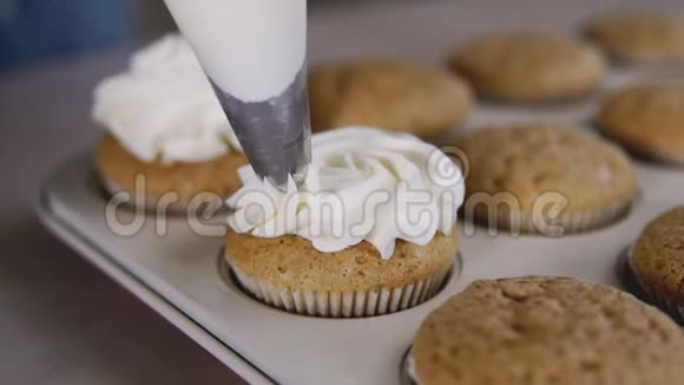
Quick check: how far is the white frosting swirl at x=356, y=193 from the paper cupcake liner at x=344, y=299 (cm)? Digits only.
3.2

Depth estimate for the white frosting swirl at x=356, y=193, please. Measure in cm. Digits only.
38.9

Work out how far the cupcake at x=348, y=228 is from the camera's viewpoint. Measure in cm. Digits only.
38.5

